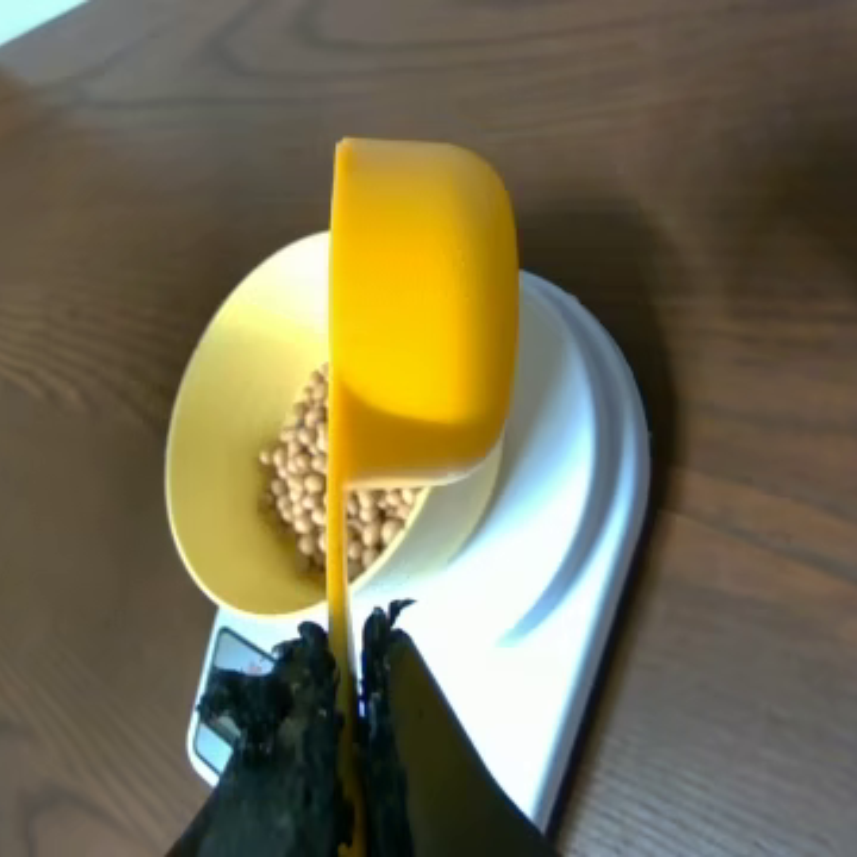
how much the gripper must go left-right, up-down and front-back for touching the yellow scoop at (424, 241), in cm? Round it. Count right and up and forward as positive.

+1, +5, +4

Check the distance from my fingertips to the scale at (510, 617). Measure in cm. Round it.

14

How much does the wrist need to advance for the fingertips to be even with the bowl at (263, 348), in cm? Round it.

19

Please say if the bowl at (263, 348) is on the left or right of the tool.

left

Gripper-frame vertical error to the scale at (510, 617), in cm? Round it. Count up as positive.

-7

